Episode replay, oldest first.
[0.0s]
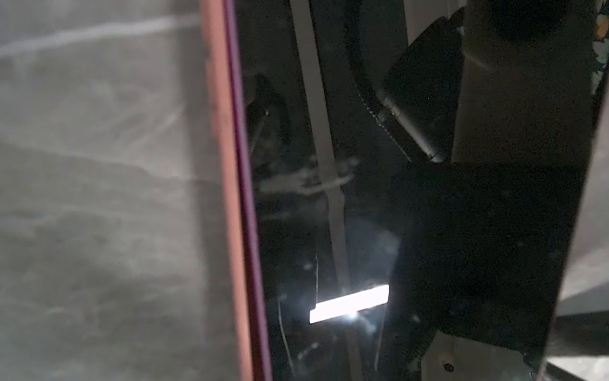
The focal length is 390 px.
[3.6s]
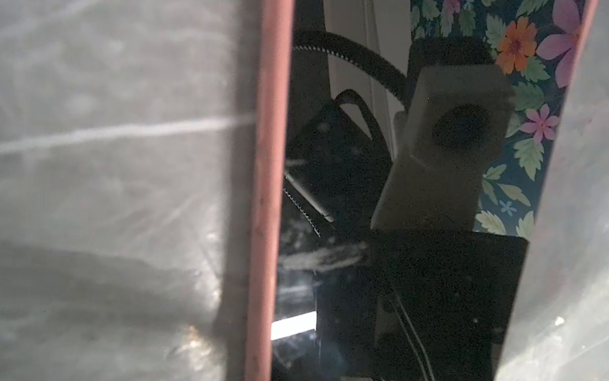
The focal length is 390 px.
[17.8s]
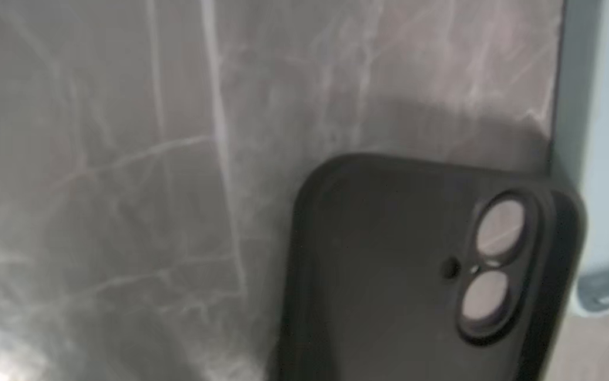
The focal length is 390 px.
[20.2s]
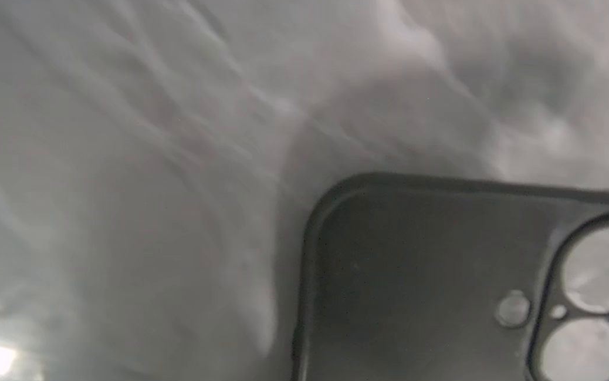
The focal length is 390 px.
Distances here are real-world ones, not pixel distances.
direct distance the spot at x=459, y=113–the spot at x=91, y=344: 8 cm
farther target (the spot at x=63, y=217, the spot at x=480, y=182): The spot at x=480, y=182
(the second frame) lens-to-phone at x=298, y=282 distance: 8 cm
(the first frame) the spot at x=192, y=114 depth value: 6 cm
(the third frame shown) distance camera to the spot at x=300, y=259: 8 cm
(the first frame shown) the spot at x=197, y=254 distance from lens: 7 cm
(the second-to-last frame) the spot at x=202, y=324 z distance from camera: 8 cm
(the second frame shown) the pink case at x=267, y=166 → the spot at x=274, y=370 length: 4 cm
